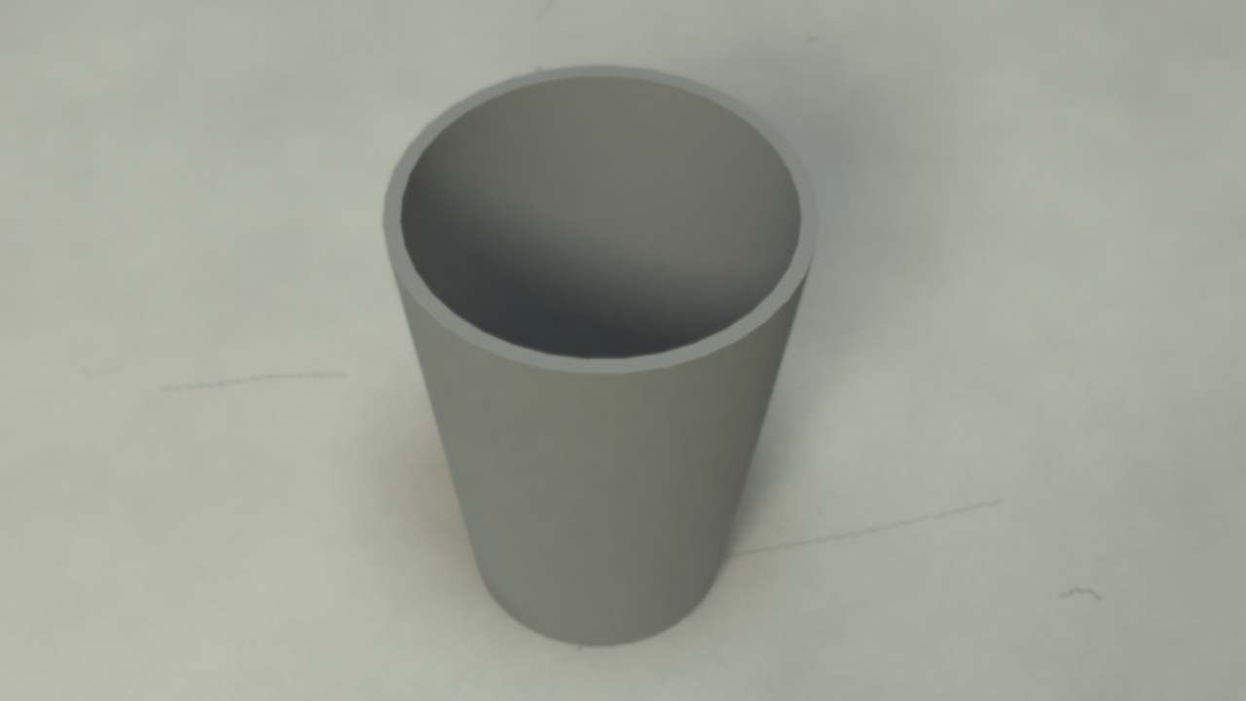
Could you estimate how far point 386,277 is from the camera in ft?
1.449

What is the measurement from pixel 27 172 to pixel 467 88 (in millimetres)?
109

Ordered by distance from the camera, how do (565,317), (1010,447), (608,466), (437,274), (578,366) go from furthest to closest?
(1010,447), (565,317), (437,274), (608,466), (578,366)

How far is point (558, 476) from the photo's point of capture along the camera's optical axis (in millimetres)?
325

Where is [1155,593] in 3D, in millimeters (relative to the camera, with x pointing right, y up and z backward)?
(108, -49, -387)

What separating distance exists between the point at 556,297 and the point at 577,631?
0.065 meters

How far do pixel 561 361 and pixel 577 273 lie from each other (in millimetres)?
77

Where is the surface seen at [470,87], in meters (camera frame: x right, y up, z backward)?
(-0.039, 0.067, -0.485)

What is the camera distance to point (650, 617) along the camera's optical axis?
0.371 m

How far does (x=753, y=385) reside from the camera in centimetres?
32.1

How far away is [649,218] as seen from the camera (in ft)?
1.192

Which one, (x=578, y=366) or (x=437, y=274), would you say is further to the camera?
(x=437, y=274)

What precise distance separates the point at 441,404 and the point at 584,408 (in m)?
0.036

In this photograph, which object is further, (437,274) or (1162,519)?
(1162,519)

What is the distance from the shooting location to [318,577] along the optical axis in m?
0.387

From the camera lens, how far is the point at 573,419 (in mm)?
309

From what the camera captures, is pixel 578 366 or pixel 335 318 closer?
pixel 578 366

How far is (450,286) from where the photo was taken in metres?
0.352

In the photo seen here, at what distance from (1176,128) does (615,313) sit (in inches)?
6.98

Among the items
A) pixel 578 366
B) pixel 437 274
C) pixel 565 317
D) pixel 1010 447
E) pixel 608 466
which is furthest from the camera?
pixel 1010 447

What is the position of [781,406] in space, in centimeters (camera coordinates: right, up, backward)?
(3.5, -1.2, -41.8)

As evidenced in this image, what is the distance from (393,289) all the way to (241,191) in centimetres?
5.0

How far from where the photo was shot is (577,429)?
311mm
